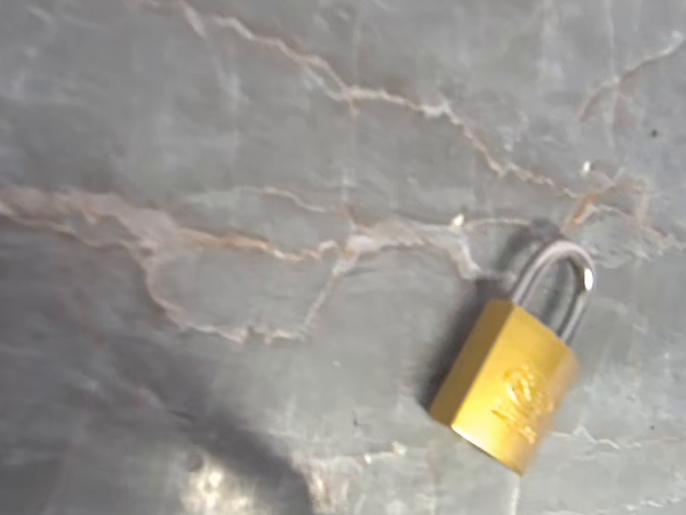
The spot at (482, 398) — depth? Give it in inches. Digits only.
4.2
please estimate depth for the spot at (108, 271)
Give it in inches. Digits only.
3.2
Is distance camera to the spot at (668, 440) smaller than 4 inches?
Nope.
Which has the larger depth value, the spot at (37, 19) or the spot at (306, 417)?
spot at (306, 417)
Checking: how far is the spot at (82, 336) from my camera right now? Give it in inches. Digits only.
3.1
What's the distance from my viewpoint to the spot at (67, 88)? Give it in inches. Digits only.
3.0
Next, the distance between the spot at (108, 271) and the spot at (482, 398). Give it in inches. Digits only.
2.7
